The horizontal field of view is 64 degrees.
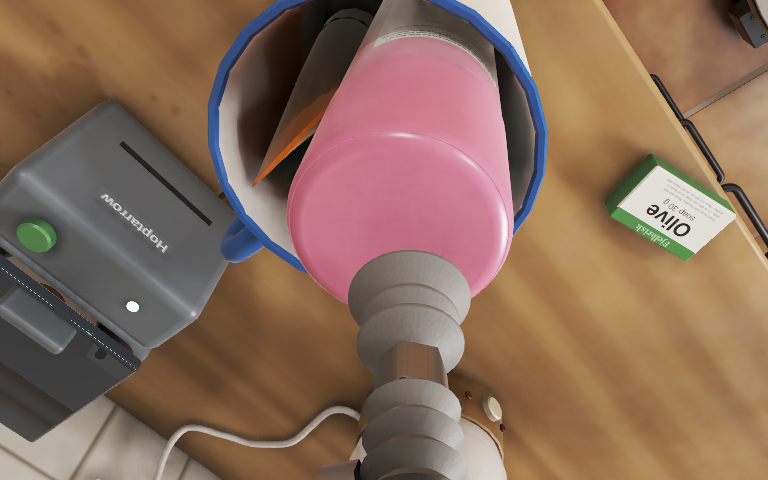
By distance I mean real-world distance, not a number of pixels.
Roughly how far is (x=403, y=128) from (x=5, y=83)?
13.93 inches

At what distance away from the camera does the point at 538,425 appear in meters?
0.496

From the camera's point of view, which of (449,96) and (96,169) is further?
(96,169)

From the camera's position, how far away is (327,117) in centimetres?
15.6

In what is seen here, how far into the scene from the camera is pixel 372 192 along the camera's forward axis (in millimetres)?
138

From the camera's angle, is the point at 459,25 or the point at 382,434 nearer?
the point at 382,434

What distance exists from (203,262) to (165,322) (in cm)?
4.2

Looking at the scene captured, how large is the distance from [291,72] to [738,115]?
1.194 metres

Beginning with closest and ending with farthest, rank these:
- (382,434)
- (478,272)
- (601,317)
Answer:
(382,434), (478,272), (601,317)

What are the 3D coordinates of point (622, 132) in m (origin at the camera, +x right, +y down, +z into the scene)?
(0.137, -0.062, 0.351)

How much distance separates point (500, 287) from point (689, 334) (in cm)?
13.7

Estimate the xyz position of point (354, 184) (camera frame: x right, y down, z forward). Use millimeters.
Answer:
(-7, -13, 138)

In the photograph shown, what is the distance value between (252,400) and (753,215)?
599 millimetres

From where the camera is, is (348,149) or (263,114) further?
(263,114)

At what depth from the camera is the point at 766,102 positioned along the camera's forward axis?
3.913 feet

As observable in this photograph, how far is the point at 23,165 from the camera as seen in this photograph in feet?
0.986

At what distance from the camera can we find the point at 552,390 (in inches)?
18.59

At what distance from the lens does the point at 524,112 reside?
0.237 metres

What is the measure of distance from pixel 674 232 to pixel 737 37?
38.70 inches

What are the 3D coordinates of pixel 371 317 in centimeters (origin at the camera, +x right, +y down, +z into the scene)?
(-0.2, 1.4, 10.9)

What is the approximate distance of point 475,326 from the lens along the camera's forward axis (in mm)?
445

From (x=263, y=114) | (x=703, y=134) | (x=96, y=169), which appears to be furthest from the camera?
(x=703, y=134)

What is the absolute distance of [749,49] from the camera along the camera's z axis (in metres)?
1.142
